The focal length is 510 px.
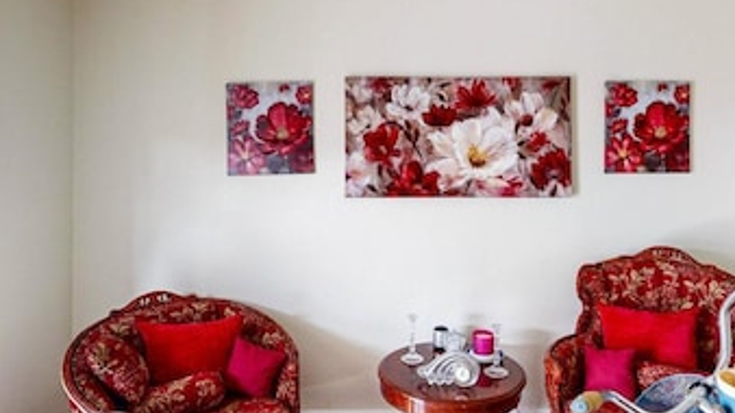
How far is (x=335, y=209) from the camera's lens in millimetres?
3089

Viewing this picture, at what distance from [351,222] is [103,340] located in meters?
1.41

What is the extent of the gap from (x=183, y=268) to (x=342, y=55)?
1.61 metres

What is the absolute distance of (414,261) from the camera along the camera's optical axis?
3.07 meters

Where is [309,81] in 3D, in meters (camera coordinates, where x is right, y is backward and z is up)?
(-0.33, -3.08, 0.75)

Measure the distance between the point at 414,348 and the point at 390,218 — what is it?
785 millimetres

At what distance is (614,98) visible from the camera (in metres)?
2.97

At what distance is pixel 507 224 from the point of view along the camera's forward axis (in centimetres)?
302

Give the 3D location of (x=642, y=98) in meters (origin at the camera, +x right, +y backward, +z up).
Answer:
(1.66, -2.96, 0.65)

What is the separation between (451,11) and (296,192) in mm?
1426

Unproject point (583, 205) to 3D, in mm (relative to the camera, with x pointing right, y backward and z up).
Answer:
(1320, -2993, 7)

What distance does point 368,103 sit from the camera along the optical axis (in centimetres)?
304

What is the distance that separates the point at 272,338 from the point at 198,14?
6.44 ft

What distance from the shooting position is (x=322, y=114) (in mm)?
3085

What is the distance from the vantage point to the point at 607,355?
2.40 m

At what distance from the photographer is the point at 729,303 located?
119 centimetres

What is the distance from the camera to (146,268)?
316cm

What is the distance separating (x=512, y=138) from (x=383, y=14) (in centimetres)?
107
